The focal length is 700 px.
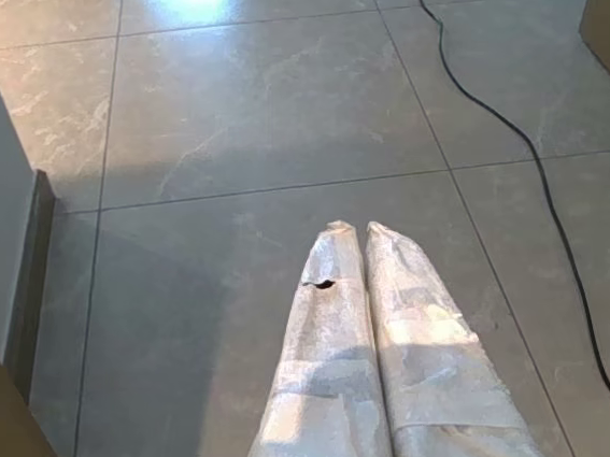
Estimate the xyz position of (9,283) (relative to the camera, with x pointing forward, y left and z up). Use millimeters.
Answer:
(949, 400, -76)

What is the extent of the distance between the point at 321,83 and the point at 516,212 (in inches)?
20.21

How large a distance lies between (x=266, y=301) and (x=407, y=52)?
761 mm

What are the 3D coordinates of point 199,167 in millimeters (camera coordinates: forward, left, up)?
(1274, 188, 106)

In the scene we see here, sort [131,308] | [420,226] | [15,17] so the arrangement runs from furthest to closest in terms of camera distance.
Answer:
[15,17]
[420,226]
[131,308]

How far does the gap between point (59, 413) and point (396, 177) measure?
667 millimetres

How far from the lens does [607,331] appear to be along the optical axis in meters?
0.967

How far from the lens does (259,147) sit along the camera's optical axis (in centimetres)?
130.7

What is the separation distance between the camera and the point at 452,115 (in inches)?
53.64

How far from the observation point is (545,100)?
54.70 inches

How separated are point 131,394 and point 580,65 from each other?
3.693 ft

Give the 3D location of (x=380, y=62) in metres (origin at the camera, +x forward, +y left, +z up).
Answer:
(1.513, -0.159, 0.344)

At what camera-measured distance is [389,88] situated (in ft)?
4.727

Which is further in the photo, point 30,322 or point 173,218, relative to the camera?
point 173,218

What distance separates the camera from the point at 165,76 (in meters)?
1.506

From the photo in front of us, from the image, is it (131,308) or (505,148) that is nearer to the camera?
(131,308)

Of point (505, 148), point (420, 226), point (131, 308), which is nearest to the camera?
point (131, 308)

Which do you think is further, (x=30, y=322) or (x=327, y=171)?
(x=327, y=171)

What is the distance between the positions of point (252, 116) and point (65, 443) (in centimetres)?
74.0

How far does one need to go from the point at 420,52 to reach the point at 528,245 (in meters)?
0.612

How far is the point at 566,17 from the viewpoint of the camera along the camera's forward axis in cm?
163.6

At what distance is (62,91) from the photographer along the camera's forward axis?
147.7 cm

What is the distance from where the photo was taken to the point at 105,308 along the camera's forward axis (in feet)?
3.373
